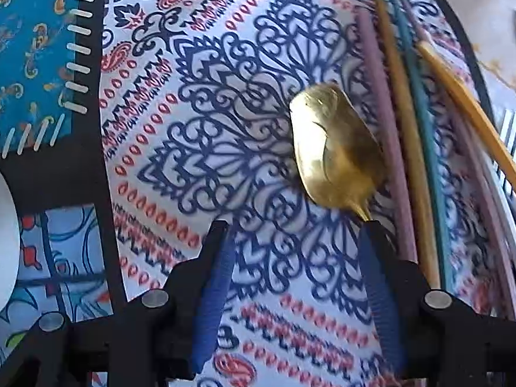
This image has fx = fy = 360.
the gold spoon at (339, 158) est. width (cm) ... 3.2
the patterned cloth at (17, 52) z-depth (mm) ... 137
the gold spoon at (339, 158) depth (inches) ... 5.1
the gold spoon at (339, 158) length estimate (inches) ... 2.0
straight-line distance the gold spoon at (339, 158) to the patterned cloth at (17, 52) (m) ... 0.164
